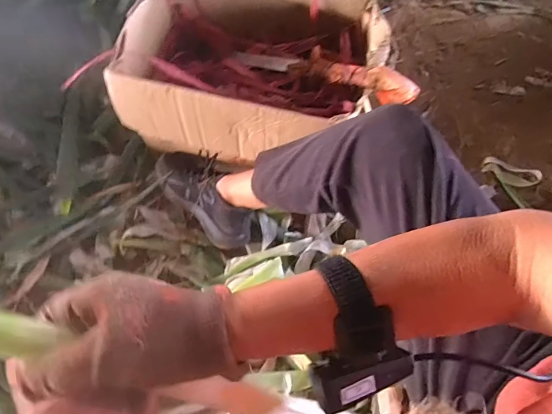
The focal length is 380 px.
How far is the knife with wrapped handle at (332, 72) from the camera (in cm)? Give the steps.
Edge pixels: (238, 52), (410, 101)
Real size ≈ 32.4 cm
Size in pixels = sqrt((410 - 238)^2 + (101 - 52)^2) = 179 px
Distance from the camera = focal length * real size / size in pixels = 380 * 32.4 / 179 = 68.8 cm
